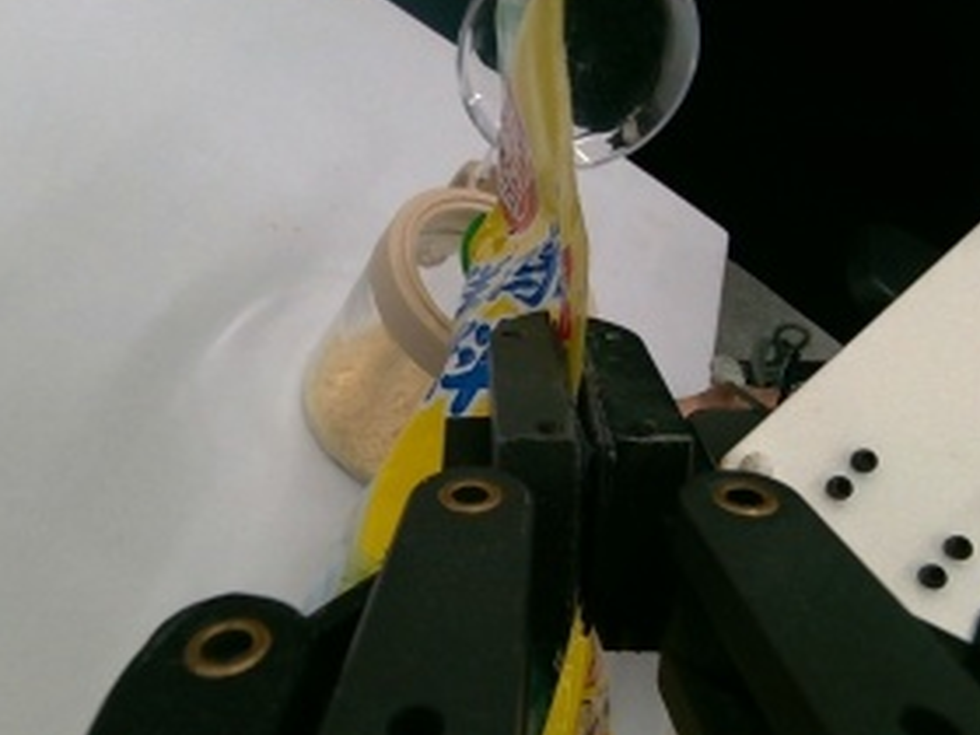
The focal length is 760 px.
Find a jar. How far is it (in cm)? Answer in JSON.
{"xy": [376, 358], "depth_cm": 26.0}
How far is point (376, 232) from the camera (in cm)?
37.1
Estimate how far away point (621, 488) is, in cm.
8.1
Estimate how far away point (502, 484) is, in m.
0.075
